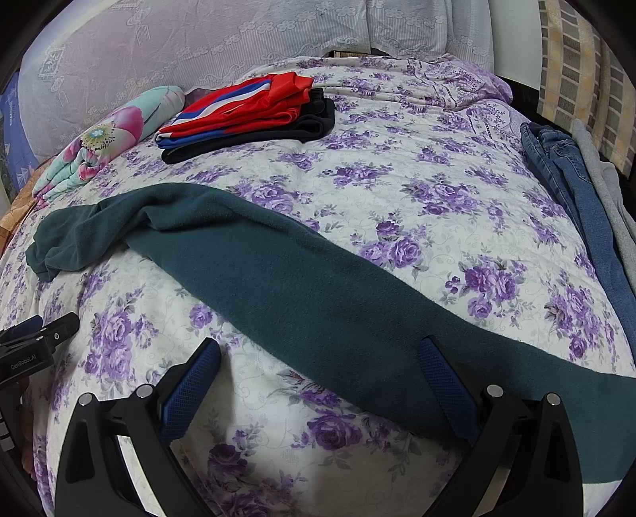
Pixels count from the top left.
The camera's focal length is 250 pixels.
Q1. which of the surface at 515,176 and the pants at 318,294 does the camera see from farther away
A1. The surface at 515,176 is further.

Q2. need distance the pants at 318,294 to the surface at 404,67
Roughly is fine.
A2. approx 692 mm

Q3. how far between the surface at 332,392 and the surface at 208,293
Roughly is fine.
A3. Best guess: 82 mm.

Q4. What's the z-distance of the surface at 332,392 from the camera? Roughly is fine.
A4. 97 mm from the camera.

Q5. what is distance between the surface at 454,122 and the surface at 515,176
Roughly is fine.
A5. roughly 221 mm

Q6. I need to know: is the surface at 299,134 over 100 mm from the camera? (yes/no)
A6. yes

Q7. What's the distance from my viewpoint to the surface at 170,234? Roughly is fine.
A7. 148 mm from the camera.

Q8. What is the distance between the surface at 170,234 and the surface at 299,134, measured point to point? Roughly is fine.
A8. Best guess: 224 mm.

